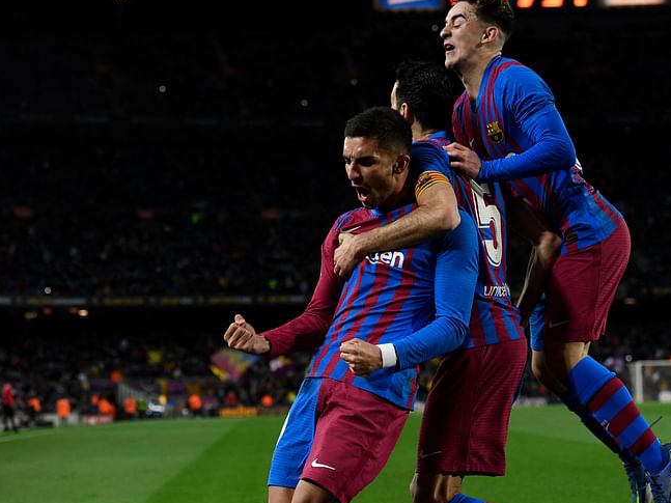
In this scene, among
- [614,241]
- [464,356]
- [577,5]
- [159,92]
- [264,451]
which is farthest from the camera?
[159,92]

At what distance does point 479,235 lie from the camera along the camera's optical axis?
171 inches

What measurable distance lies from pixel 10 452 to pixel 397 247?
1631 cm

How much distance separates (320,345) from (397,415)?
0.57 meters

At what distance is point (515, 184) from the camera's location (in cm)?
499

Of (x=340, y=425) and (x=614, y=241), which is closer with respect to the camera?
(x=340, y=425)

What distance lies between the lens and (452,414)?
4.22 metres

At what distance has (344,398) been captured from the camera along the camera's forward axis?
3.65 meters

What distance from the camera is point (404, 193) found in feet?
13.1

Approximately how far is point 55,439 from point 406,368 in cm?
2120

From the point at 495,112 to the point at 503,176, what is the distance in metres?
0.54

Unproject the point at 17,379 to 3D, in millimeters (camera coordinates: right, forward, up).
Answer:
(-13045, 40162, -5227)

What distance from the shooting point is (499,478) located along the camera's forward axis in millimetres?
10519

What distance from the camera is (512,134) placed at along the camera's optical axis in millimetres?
4805

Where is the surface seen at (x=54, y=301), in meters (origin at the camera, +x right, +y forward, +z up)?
(-11.99, 41.79, -2.12)

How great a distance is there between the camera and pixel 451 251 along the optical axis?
378 centimetres

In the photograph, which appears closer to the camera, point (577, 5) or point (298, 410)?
point (298, 410)

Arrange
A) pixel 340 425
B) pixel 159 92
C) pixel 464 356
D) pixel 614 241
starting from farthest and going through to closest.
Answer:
pixel 159 92, pixel 614 241, pixel 464 356, pixel 340 425

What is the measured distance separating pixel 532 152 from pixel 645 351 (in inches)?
1655

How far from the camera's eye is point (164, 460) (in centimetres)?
1490

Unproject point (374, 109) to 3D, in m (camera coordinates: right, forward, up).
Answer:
(0.16, 3.85, 0.56)

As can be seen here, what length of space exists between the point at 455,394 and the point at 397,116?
1.24 meters

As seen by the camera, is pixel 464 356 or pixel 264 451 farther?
pixel 264 451
